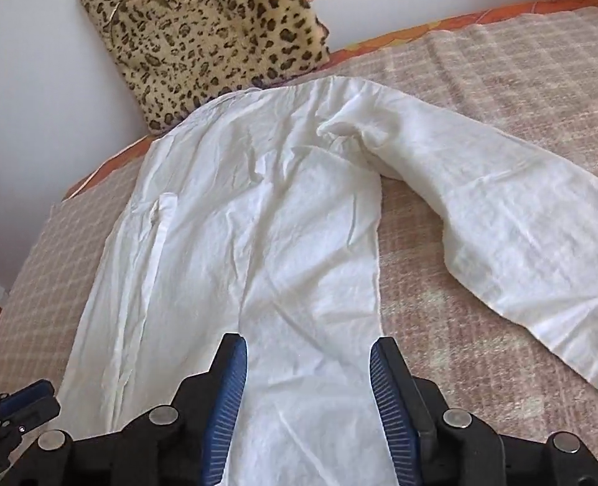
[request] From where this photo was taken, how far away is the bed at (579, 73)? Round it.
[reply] 30 centimetres.
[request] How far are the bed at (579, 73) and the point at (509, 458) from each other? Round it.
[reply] 41 centimetres.
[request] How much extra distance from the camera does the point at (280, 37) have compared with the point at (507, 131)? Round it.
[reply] 22 centimetres.
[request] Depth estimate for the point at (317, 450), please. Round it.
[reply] 19 centimetres.
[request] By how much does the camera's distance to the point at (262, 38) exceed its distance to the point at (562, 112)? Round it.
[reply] 25 centimetres.
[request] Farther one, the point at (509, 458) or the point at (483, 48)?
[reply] The point at (483, 48).
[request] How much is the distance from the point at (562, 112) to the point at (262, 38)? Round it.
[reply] 43 centimetres.
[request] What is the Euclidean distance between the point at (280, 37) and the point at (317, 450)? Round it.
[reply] 54 centimetres.
